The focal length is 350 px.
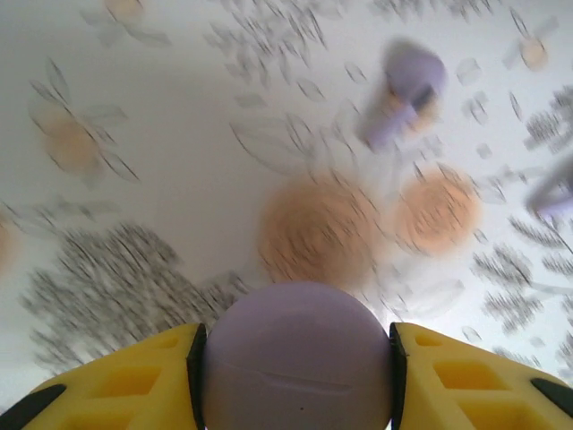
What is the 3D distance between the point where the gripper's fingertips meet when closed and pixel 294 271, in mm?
26

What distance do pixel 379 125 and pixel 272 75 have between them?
37 mm

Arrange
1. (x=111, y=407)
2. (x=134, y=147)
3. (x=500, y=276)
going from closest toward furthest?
(x=111, y=407), (x=134, y=147), (x=500, y=276)

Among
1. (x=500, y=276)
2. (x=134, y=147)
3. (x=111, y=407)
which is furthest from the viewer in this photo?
(x=500, y=276)

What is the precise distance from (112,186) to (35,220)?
0.077 ft

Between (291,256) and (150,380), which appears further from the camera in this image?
(291,256)

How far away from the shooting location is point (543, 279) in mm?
131

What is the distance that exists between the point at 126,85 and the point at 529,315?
0.161m

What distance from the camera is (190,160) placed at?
10.5 cm

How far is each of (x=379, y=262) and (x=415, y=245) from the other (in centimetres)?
1.4

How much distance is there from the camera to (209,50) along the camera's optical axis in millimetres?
102

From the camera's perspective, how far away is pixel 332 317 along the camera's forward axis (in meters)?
0.079

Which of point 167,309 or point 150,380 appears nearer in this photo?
point 150,380

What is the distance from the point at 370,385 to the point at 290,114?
7.8 cm

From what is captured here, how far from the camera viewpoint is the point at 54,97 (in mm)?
96

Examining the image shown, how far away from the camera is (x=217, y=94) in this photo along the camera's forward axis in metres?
0.104

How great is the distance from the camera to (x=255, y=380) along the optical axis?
0.075 meters

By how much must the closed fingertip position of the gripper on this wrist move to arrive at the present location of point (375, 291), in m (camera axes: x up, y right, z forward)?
(0.008, 0.028, 0.026)

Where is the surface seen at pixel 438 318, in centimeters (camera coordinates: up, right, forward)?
(-3.7, 5.4, 12.5)

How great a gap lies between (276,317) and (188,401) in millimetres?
27

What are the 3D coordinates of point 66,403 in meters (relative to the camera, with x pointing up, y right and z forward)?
(-0.033, -0.040, 0.061)

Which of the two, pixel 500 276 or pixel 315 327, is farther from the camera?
pixel 500 276

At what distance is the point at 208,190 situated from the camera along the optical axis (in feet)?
0.349

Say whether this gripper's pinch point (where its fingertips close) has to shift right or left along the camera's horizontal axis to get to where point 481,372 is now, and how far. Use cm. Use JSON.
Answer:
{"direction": "right", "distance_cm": 3.7}

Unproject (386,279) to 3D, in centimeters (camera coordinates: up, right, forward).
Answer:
(-2.2, 3.3, 12.0)

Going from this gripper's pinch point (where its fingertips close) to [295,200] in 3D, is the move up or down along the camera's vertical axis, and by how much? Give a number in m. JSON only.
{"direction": "up", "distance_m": 0.039}

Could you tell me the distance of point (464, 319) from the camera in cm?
12.7
